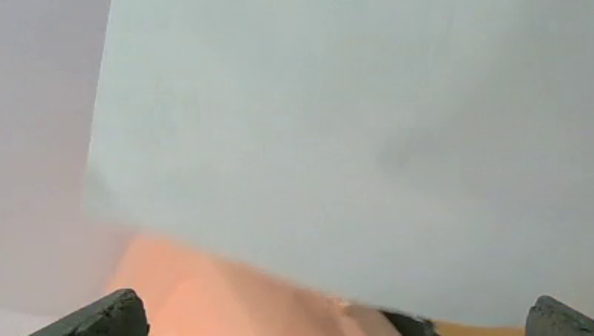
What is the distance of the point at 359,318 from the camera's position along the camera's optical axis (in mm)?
595

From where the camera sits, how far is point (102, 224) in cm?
71.1

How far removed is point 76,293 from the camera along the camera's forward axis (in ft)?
2.403

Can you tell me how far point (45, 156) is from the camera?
2.132ft

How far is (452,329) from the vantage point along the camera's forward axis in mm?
616

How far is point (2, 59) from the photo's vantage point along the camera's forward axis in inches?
23.40

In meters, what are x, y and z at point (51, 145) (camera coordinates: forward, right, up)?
(0.648, -0.239, 0.020)

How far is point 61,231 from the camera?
692 mm

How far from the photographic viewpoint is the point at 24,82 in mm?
611

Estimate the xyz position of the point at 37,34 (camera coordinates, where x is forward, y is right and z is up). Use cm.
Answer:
(59.8, -22.9, 11.7)

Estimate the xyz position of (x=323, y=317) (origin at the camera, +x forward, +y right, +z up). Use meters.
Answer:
(0.583, 0.025, -0.138)

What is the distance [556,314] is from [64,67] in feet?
1.888

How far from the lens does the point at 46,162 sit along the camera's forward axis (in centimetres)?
65.3
